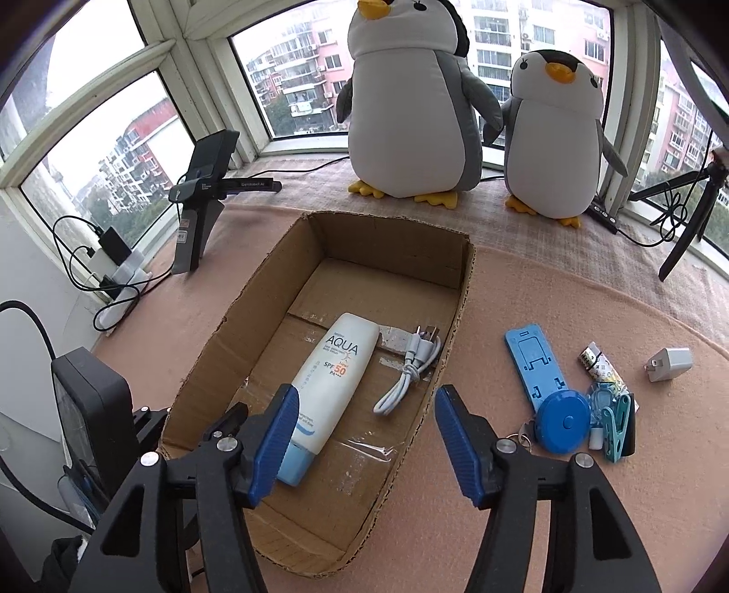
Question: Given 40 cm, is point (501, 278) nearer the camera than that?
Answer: Yes

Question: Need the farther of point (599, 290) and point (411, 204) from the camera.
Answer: point (411, 204)

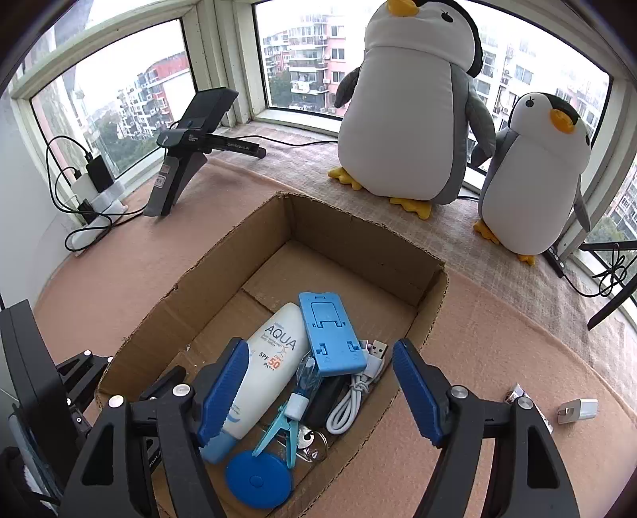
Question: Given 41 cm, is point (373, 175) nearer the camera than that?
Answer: Yes

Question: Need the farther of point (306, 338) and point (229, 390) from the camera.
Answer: point (306, 338)

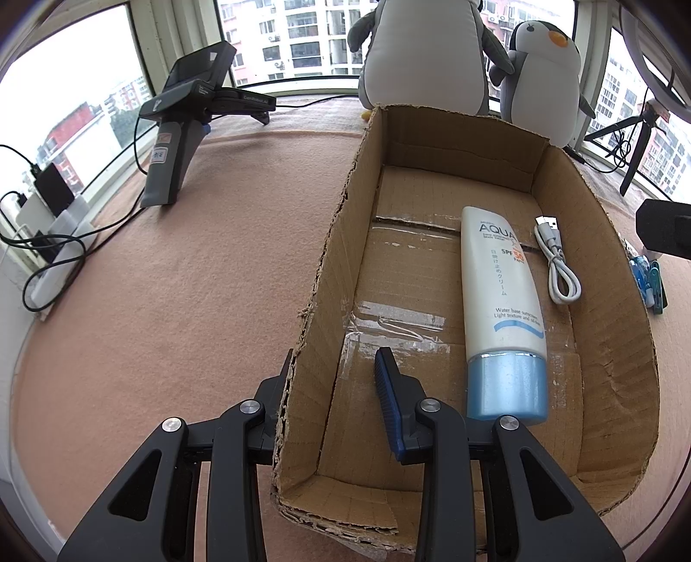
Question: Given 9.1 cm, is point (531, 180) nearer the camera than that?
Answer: No

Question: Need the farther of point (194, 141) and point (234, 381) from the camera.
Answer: point (194, 141)

